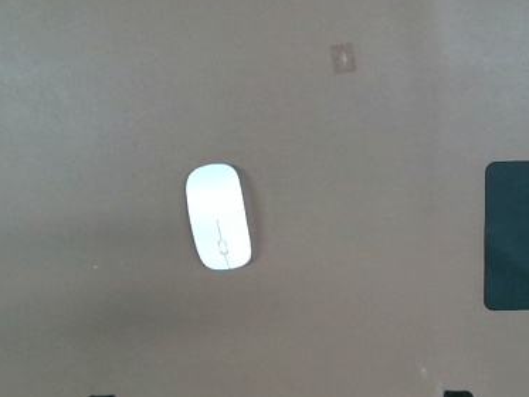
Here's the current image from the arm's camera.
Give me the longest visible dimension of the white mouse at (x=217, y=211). It measures roughly 4.4 inches.
